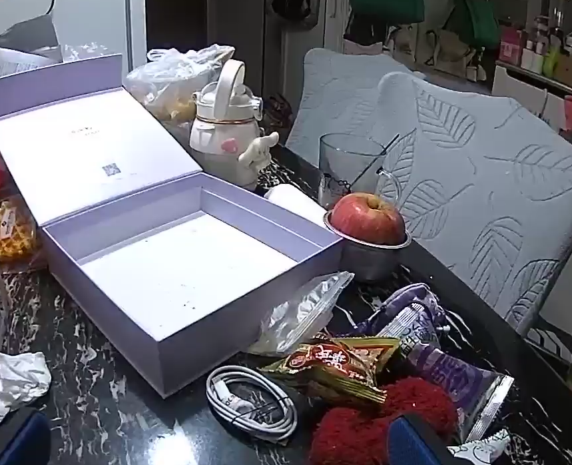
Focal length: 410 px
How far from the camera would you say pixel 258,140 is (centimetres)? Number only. 54.5
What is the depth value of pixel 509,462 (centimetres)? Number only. 25.5
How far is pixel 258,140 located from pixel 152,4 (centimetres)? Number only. 364.1
